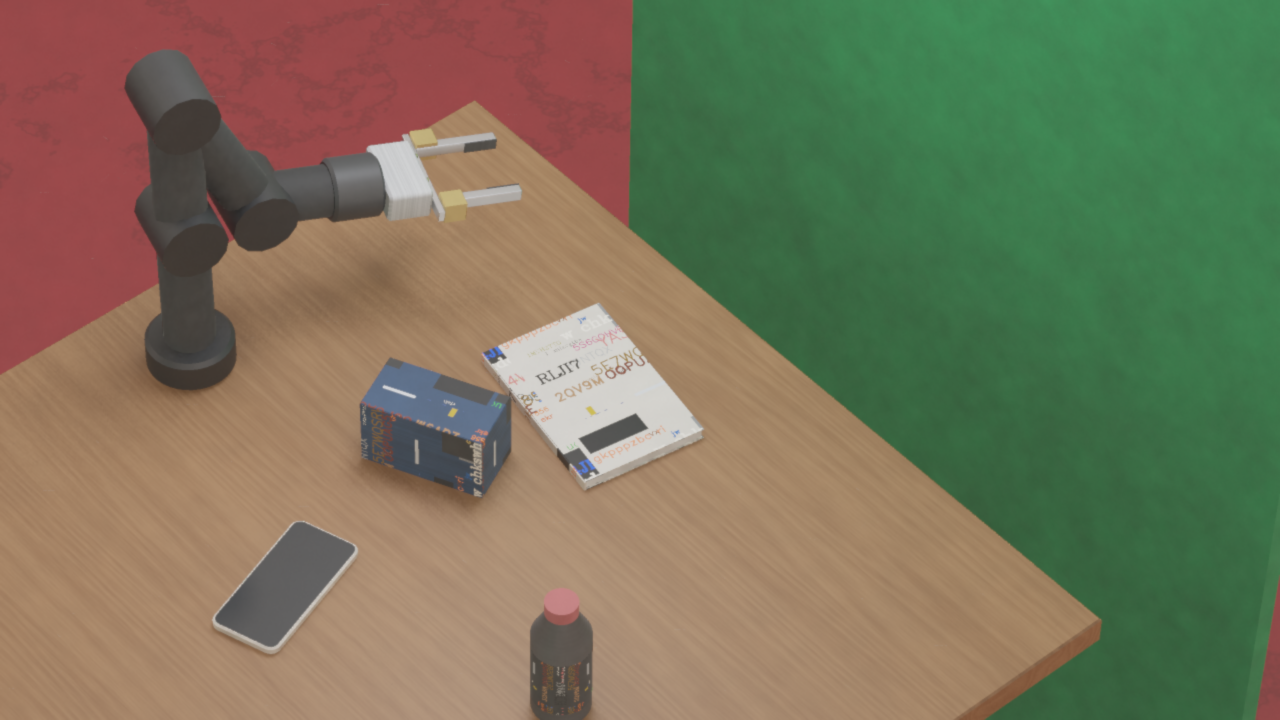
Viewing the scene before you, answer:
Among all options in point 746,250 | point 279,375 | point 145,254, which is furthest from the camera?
point 145,254

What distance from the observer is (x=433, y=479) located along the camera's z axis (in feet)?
14.416

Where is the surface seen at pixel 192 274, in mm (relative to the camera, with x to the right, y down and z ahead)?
(-400, -76, 4366)

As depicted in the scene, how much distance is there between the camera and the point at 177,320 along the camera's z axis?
4424 mm

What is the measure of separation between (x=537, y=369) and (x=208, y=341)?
30.1cm

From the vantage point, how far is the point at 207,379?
446.0 centimetres

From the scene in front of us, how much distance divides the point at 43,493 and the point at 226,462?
0.166 metres

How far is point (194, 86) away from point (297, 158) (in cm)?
147.2

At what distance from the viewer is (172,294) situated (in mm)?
4401

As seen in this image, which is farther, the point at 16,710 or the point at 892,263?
the point at 892,263

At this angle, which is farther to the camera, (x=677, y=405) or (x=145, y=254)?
(x=145, y=254)

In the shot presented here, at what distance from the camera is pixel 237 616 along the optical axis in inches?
168.30

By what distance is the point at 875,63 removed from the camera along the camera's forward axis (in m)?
4.552

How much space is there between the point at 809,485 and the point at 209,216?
59.0cm

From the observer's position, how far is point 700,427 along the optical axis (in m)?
4.432

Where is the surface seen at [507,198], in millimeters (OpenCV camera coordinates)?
(-121, -148, 4473)

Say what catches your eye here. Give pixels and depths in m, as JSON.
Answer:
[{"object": "phone", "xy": [285, 587], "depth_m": 4.299}, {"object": "bottle", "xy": [561, 659], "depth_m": 4.142}]

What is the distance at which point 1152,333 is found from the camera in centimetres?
441.0
